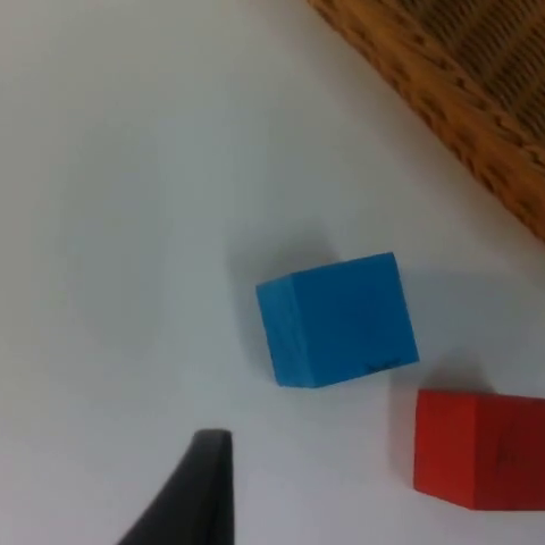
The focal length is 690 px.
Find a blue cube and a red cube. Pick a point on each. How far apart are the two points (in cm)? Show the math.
Blue cube: pixel (337, 326), depth ≈ 28.8 cm
Red cube: pixel (489, 449), depth ≈ 30.0 cm
Gap in the image plane ≈ 8.5 cm
Depth gap = 30.0 - 28.8 = 1.2 cm
Straight-line distance = √(gap in the image plane² + depth gap²) = √(8.5² + 1.2²) = 8.6 cm
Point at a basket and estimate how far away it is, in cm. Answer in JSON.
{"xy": [506, 78], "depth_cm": 37.5}
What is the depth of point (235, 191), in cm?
33.3
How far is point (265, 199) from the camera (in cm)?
33.7
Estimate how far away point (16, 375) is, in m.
0.293
